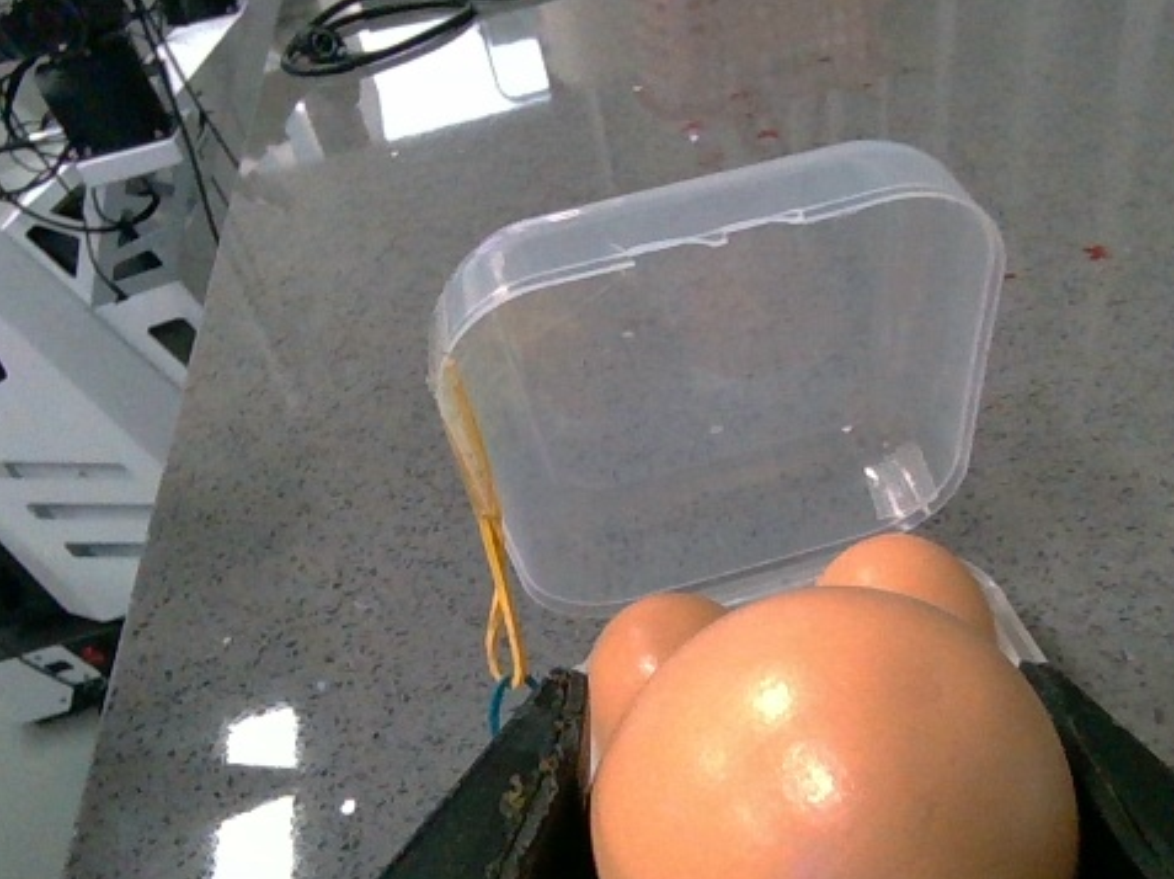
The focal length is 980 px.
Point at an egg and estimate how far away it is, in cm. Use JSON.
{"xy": [833, 801], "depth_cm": 6.9}
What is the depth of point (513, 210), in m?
0.53
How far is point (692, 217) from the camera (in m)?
0.16
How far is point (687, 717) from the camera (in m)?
0.08
